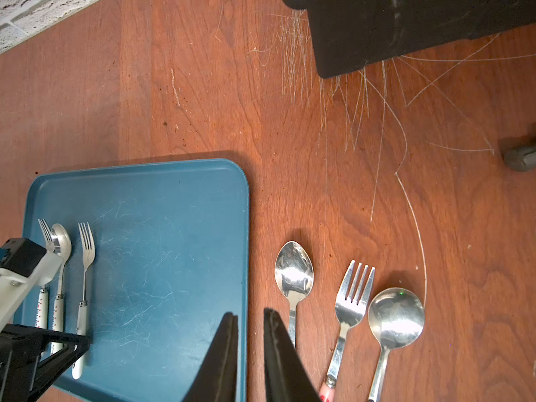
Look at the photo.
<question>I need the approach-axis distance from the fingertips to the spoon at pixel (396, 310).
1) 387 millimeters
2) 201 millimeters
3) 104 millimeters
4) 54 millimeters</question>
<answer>4) 54 millimeters</answer>
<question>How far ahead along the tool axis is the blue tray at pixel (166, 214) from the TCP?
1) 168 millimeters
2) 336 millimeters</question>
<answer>1) 168 millimeters</answer>
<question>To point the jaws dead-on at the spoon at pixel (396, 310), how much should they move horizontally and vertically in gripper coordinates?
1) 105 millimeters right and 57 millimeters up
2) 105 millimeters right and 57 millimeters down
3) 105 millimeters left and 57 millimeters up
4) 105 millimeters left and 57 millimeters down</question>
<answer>2) 105 millimeters right and 57 millimeters down</answer>
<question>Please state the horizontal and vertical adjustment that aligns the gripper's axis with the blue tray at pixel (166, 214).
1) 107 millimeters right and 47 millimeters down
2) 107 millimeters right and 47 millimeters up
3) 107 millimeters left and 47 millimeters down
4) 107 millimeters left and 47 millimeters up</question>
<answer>3) 107 millimeters left and 47 millimeters down</answer>
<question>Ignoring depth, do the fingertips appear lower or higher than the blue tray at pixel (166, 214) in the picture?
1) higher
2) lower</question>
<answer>2) lower</answer>
